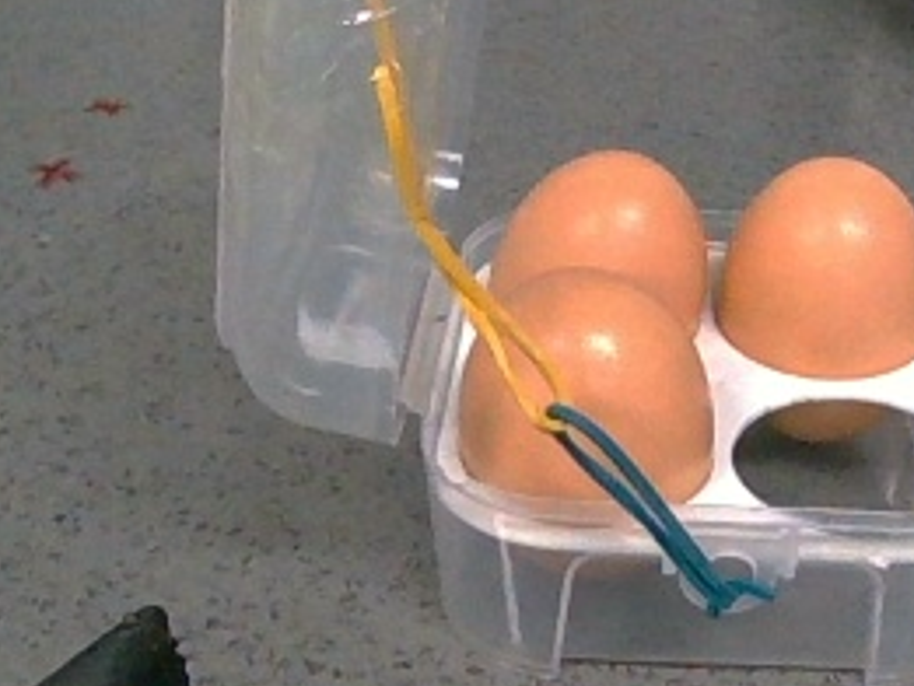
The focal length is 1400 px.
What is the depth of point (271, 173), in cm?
18.2
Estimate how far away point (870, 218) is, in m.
0.255
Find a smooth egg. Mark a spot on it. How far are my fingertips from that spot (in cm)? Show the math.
Where the fingertips would meet: at (750, 662), depth ≈ 10.2 cm
Smooth egg: at (618, 215), depth ≈ 25.3 cm
Ahead = object depth - fingertip depth = 25.3 - 10.2 = 15.1 cm
Right of the fingertips ≈ -1.1 cm
Down from the fingertips ≈ -4.9 cm
Straight-line distance = √(ahead² + right² + down²) = √(15.1² + (-1.1)² + (-4.9)²) = 15.9 cm
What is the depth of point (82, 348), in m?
0.310
